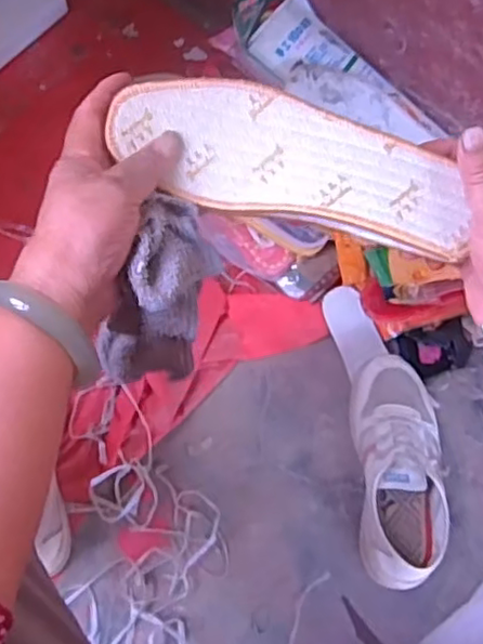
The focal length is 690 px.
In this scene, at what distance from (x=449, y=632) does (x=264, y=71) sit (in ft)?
1.852

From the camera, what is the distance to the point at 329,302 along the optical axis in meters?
0.838

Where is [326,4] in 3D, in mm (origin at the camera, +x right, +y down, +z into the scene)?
(95, -365, 769)

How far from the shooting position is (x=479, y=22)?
0.671 m

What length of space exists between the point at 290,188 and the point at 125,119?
0.103 metres

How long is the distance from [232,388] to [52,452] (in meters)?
0.515

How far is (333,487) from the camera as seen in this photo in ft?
2.722

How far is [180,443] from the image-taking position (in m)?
0.822

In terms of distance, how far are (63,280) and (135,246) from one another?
4.6 cm

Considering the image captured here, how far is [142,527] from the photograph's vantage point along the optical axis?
78.8 centimetres

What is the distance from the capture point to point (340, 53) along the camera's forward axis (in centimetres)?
77.7

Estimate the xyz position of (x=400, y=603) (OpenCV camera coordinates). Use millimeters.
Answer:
(166, 300, 794)

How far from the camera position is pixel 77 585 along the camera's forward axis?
30.12 inches

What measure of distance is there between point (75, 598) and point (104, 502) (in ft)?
0.331

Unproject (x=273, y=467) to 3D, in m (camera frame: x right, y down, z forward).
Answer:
(0.033, 0.166, 0.826)

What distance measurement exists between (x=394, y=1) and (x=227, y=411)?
1.611ft

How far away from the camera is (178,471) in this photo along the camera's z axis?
81.0 cm

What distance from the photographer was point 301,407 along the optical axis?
0.841 meters
